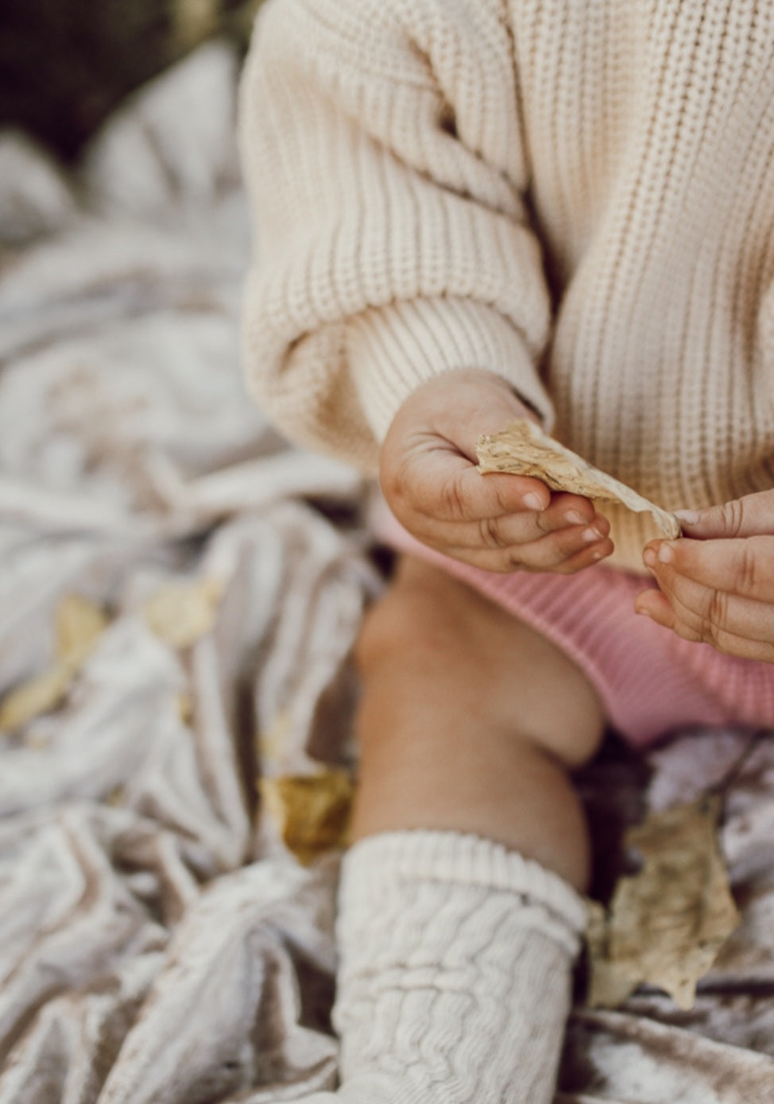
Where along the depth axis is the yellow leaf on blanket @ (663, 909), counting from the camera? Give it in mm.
541 millimeters
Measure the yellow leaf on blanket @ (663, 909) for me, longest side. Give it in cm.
8.5 centimeters
